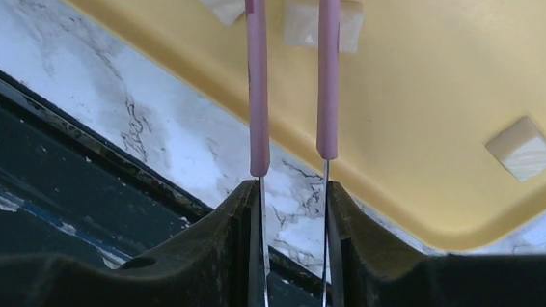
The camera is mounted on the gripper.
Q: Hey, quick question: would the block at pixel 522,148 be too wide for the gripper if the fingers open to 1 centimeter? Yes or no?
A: Yes
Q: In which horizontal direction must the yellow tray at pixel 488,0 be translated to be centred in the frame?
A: Left
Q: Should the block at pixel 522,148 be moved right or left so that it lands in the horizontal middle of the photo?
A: Left
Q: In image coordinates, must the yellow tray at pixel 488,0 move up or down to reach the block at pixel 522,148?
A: Down
